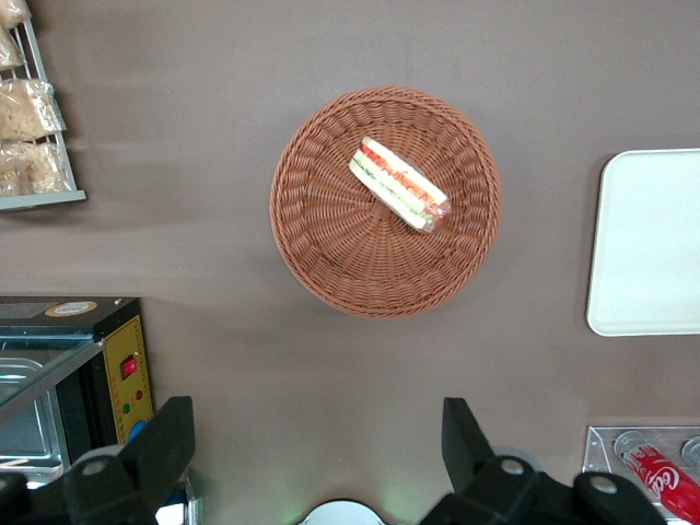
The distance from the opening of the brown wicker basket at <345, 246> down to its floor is 1.8 inches.
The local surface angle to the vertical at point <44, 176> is 73 deg.
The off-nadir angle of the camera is 14 deg.
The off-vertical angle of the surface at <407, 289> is 44 deg.
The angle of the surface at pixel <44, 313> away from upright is 1 deg.
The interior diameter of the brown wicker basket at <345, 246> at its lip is 10.8 inches.
